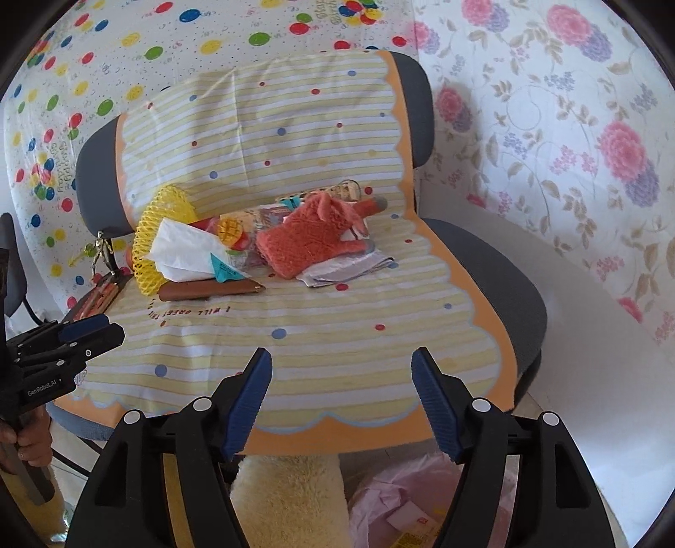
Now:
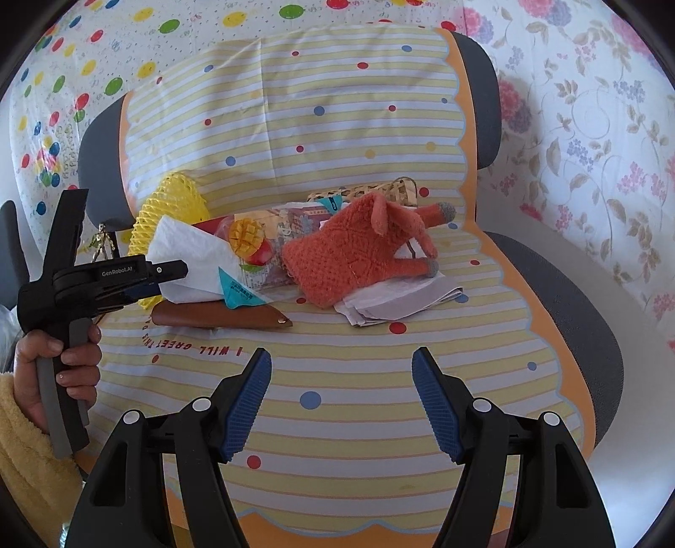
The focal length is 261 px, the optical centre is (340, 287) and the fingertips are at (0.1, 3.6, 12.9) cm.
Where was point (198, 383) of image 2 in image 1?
[198, 332]
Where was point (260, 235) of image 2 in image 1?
[240, 229]
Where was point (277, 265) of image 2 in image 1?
[253, 250]
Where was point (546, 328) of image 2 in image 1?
[462, 280]
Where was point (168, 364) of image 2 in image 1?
[173, 324]
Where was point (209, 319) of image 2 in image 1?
[205, 290]
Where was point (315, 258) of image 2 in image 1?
[279, 241]
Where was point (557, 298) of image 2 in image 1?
[479, 261]
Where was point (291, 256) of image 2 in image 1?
[262, 241]
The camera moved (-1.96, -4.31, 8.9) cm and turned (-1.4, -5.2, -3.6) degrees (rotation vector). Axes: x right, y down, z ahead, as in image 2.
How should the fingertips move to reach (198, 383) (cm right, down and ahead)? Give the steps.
Match in image 1: (198, 332)
Lens distortion: too large to triangulate
Depth ≈ 17.5 cm
Right of the camera ≈ -11.3 cm
Down from the camera ≈ 7.6 cm
From the fingertips = (right, down, depth) − fingertips = (-11.3, 7.6, 17.5) − (0.1, 3.6, 12.9) = (-11.4, 4.0, 4.6) cm
Would the fingertips close on that exact spot? no
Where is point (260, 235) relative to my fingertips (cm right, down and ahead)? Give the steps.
Match in image 1: (240, 229)
Lens distortion: too large to triangulate
Depth ≈ 25.0 cm
Right of the camera ≈ -8.0 cm
Down from the camera ≈ -5.2 cm
From the fingertips = (right, down, depth) − fingertips = (-8.0, -5.2, 25.0) − (0.1, 3.6, 12.9) = (-8.1, -8.8, 12.1) cm
Would the fingertips close on that exact spot? no
